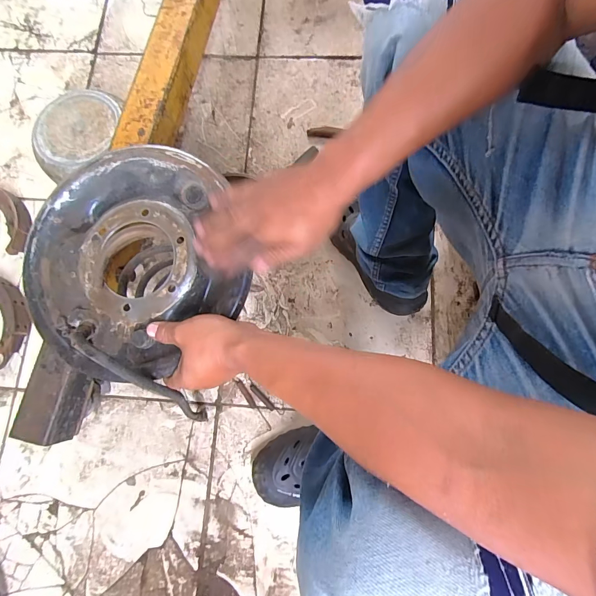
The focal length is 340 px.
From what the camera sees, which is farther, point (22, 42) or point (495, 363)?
point (22, 42)

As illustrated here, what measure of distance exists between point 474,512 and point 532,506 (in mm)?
27

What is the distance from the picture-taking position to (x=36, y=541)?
1.963ft

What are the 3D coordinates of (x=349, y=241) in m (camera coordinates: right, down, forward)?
(0.099, -0.108, 0.651)

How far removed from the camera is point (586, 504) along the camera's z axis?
0.446 feet

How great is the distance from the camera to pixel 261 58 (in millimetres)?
818

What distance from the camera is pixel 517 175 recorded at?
0.312 metres

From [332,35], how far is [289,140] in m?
0.303

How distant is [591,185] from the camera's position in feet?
0.958

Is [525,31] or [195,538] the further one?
[195,538]

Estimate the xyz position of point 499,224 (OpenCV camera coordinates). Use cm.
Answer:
(19.2, -7.1, 32.4)

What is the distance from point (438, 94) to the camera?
11.07 inches

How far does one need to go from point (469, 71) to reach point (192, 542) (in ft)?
2.502

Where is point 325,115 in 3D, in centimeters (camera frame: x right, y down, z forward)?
(6.3, -42.1, 78.3)

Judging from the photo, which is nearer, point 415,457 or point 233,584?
point 415,457

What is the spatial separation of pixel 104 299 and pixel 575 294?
18.34 inches

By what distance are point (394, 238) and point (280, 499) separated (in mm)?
460

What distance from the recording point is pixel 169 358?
0.366 m

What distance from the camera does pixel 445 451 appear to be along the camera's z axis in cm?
18.0

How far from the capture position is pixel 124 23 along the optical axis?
0.836 metres

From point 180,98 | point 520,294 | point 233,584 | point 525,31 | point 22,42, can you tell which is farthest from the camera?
point 22,42

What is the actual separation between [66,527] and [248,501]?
1.063ft

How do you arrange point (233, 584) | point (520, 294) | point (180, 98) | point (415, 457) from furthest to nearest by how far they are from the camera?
point (180, 98) > point (233, 584) > point (520, 294) > point (415, 457)
